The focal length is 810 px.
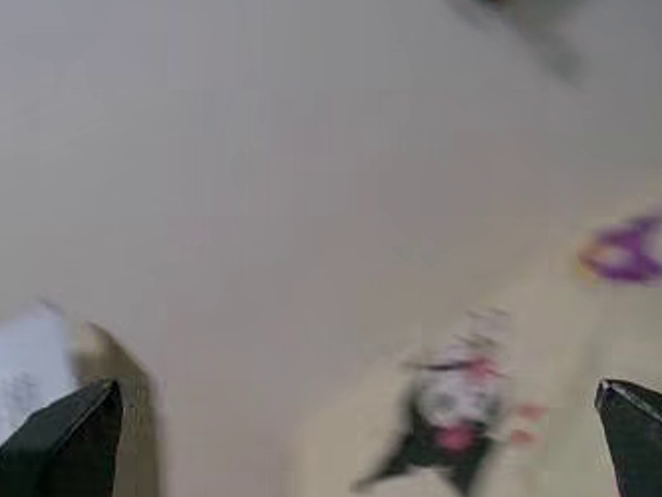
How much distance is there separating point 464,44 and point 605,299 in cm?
30.5

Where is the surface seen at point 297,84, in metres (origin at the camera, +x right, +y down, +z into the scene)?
(-0.037, -0.176, 0.886)

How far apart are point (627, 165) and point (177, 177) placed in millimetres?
502

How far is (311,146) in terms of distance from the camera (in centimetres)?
90.7

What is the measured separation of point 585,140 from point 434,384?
1.058 ft

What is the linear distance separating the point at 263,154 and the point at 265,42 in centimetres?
11.9

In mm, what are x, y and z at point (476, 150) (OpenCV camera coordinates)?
(159, -108, 911)

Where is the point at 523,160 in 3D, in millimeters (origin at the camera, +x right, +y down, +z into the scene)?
(213, -97, 916)

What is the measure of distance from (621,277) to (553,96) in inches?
8.16

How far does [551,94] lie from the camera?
2.936ft

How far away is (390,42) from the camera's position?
874 millimetres

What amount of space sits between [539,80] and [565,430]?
0.374 metres

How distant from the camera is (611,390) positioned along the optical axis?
0.410 feet

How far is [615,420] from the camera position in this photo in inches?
4.46

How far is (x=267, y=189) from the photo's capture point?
3.037ft

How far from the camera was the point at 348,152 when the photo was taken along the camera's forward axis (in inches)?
35.82

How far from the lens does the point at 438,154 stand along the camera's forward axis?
35.90 inches

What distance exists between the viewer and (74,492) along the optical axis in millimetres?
88
